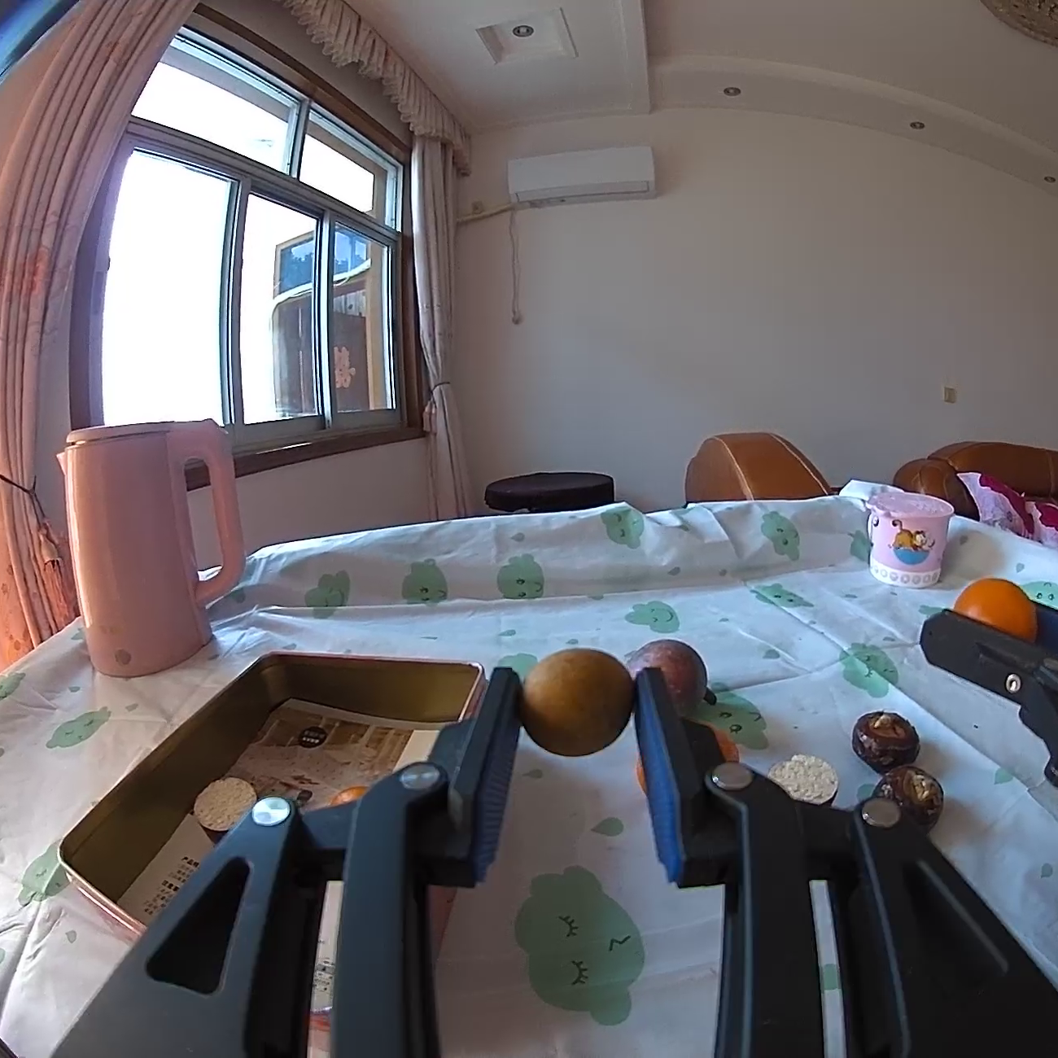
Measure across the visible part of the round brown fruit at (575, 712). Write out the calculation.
Actual size ≈ 2.5 cm
Endpoints: (570, 755), (583, 648)
Size in pixels = sqrt((583 - 570)^2 + (755 - 648)^2) = 108 px
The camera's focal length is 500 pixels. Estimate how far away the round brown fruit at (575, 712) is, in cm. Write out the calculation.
Depth = focal length * actual size / size in pixels = 500 * 2.5 / 108 = 11.6 cm
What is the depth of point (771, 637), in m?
0.358
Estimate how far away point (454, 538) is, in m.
0.487
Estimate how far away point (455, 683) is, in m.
0.260
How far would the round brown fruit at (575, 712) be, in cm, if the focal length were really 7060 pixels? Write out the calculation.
Depth = focal length * actual size / size in pixels = 7060 * 2.5 / 108 = 163.4 cm
